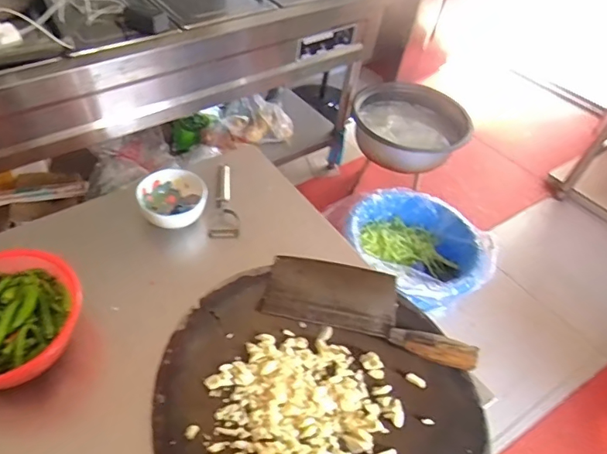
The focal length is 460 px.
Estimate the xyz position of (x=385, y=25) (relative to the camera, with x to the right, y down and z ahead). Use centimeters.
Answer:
(40.5, -101.9, 233.6)

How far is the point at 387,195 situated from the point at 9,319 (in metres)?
1.207

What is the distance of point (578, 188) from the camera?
224.6 centimetres

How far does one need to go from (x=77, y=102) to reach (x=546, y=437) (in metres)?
1.935

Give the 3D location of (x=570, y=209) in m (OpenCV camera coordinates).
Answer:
(1.177, -0.086, 2.261)

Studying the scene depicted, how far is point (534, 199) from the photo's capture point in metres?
2.320

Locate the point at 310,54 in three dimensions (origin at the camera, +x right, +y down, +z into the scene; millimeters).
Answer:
(21, -568, 1490)

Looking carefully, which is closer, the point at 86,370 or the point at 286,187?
the point at 86,370

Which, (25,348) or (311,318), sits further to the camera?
(311,318)

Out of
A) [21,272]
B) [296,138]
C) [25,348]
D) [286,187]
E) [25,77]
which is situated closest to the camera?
[25,348]

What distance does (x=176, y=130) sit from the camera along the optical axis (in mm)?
1814

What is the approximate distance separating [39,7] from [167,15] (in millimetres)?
366

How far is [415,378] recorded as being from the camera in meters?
0.601

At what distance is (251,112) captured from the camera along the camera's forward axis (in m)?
1.833

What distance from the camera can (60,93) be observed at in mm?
1640

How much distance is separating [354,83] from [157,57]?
86.6 cm

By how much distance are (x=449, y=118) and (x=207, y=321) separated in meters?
1.452

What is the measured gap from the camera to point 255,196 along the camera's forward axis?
833mm

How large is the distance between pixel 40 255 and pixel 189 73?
61.87 inches

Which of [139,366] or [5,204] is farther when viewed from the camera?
[5,204]

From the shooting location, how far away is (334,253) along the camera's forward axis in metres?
0.796

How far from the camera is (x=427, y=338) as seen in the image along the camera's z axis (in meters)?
0.602

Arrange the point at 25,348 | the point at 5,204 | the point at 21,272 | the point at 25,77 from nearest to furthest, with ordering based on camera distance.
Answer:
the point at 25,348 < the point at 21,272 < the point at 25,77 < the point at 5,204
